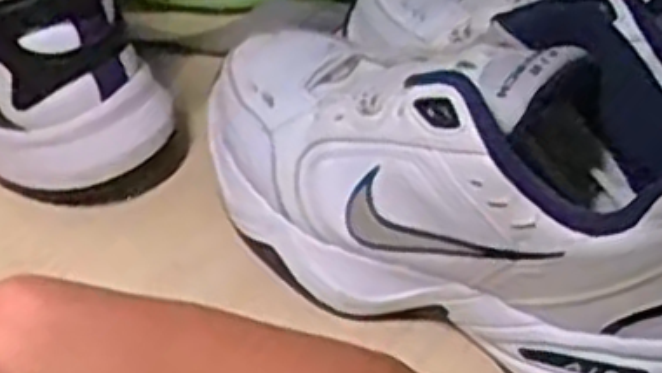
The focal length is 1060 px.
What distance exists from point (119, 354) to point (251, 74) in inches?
9.81

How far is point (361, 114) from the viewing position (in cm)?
42.7

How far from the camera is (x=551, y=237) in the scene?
0.36 m

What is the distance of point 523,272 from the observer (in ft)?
1.25

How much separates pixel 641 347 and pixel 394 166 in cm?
11.5

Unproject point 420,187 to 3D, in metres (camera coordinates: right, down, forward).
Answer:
(0.034, 0.000, 0.397)

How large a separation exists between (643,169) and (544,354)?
0.287ft

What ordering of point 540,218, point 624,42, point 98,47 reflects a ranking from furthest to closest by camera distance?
1. point 98,47
2. point 624,42
3. point 540,218

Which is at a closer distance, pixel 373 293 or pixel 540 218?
pixel 540 218

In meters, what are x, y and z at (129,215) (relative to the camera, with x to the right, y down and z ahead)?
(-0.096, 0.014, 0.518)

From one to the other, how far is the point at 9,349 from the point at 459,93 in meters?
0.19

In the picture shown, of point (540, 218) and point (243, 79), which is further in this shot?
point (243, 79)

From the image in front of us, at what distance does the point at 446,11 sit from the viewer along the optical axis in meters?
0.53

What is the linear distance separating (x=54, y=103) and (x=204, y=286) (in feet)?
0.35

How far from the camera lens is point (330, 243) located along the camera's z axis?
1.457ft

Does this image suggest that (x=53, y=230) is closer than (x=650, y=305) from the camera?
No

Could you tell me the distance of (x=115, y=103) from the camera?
50.0cm

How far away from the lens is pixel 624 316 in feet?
1.23

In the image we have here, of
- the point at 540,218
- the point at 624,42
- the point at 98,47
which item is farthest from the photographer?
the point at 98,47

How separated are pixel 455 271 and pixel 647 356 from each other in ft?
0.26

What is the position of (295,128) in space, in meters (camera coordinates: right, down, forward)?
(-0.015, -0.025, 0.464)

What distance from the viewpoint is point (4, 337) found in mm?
258

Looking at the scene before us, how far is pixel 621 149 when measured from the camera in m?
0.43
